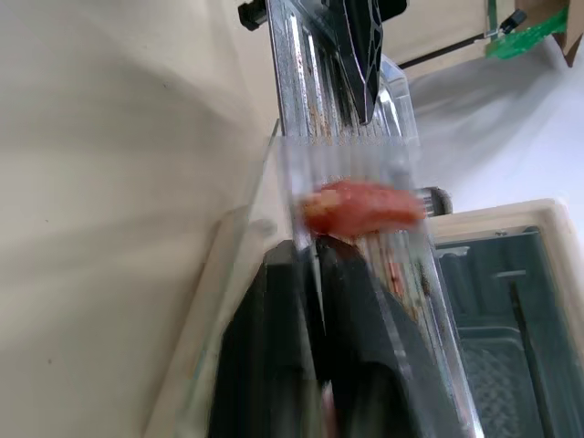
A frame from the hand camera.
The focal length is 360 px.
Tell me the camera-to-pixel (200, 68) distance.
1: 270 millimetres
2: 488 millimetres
1
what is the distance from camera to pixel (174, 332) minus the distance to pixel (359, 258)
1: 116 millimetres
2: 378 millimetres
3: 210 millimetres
1
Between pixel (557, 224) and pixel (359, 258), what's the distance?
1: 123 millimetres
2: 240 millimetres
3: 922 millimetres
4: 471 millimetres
2
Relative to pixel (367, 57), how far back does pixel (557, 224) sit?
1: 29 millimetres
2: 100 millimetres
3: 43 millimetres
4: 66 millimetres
2
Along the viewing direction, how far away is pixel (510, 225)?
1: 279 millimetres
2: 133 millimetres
1
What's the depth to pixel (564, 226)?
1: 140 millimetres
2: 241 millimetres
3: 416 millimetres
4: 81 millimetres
2
